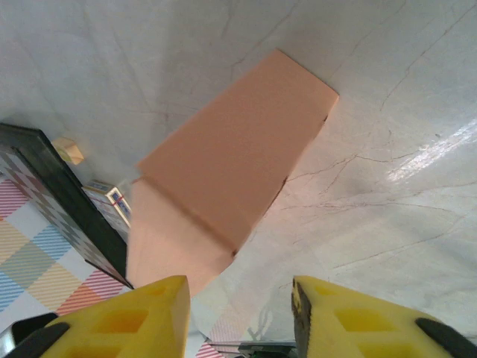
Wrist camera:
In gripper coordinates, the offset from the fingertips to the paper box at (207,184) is 1.0 centimeters to the left, 3.0 centimeters up and 1.5 centimeters forward.
